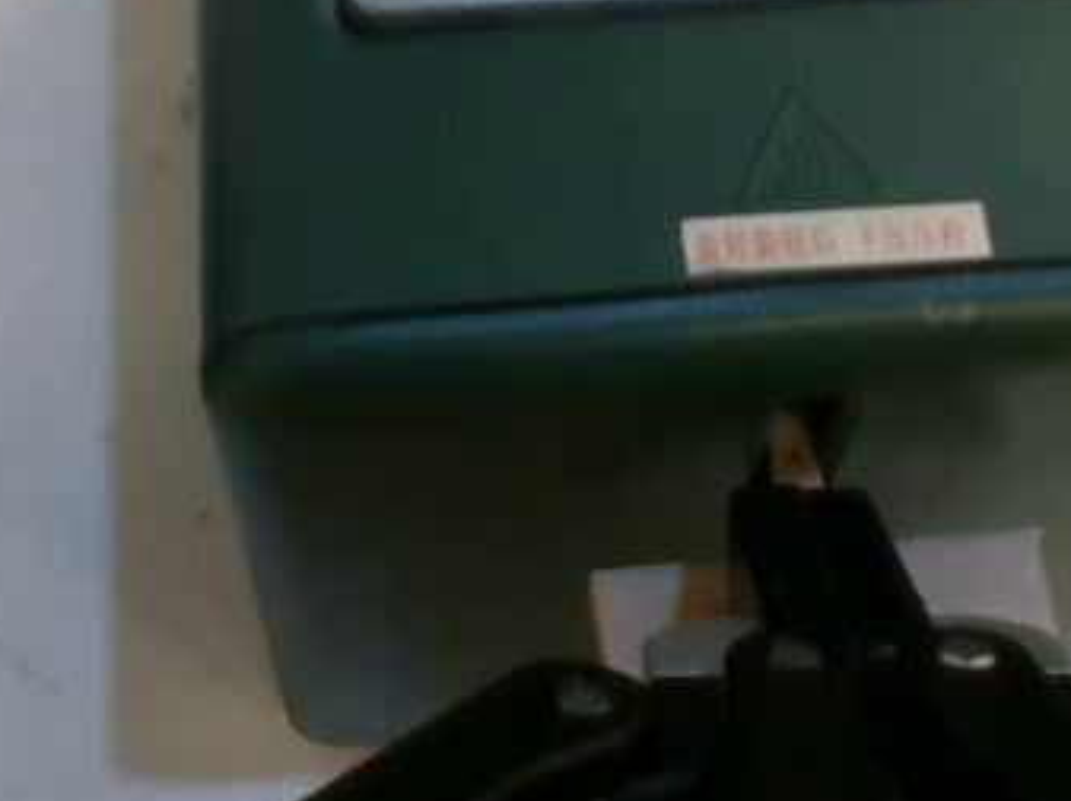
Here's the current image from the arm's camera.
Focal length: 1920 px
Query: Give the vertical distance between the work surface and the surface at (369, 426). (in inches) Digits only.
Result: 6.2
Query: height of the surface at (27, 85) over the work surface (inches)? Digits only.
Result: 0.0
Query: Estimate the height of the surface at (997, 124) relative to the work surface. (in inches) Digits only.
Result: 6.7
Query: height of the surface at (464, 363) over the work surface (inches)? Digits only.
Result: 6.5
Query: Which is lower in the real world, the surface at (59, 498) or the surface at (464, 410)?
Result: surface at (59, 498)
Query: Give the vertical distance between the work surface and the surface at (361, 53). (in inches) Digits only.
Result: 6.6
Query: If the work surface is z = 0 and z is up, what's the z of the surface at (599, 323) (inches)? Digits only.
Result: 6.6
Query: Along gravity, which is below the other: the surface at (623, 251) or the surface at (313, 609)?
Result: surface at (313, 609)
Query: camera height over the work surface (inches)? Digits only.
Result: 13.5
